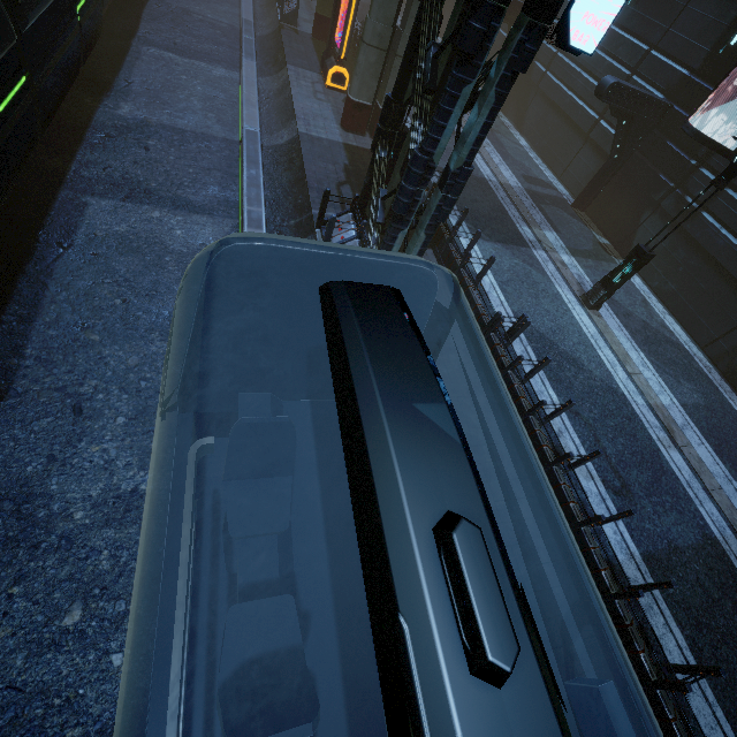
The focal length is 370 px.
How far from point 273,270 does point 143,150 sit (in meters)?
13.4

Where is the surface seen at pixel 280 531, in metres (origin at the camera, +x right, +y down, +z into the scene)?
(-0.65, 1.21, 2.73)

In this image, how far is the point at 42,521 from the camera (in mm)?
6059

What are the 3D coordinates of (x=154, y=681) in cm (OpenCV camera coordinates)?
(-180, 263, 310)

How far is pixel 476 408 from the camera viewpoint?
29.4 ft

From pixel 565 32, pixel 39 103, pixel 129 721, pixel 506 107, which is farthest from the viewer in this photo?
pixel 506 107

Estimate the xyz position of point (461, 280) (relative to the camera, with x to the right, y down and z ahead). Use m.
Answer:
(2.74, -2.60, 10.88)

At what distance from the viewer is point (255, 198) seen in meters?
11.6

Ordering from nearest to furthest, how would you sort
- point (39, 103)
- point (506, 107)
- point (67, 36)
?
point (39, 103), point (67, 36), point (506, 107)

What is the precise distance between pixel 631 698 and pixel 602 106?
23079 mm

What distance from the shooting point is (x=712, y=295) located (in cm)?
1403

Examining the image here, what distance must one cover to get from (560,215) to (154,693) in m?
20.9

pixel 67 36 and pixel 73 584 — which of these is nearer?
pixel 73 584

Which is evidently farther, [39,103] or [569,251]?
[569,251]

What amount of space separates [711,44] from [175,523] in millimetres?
23247

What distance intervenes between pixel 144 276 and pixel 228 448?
8.90 meters

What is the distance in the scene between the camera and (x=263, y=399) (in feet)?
12.0

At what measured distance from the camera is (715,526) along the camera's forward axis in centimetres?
919

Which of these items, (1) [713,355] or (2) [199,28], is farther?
(2) [199,28]

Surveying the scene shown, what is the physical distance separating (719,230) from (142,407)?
1964 centimetres

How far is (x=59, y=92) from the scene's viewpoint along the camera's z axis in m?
10.5

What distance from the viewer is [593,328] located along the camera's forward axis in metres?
12.8

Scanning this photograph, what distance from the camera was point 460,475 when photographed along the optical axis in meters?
1.61
